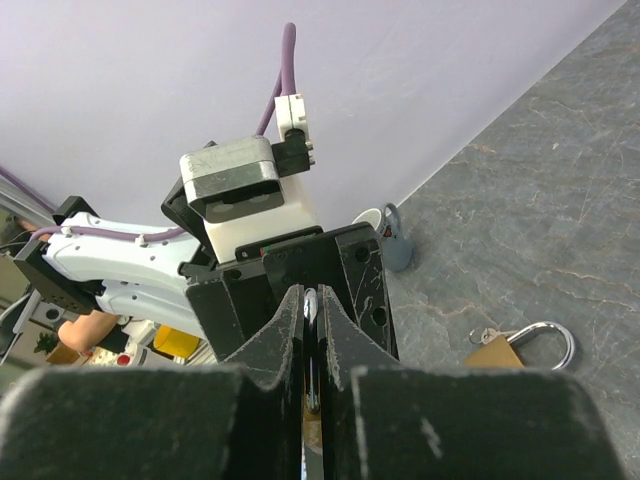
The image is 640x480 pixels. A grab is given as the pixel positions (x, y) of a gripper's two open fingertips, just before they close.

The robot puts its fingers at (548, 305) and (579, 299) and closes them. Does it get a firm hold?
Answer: No

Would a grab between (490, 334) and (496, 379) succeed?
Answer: Yes

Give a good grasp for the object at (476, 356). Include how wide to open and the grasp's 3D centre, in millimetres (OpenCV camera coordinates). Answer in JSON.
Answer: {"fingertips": [[517, 378], [519, 321]], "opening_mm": 59, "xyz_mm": [197, 106, 382]}

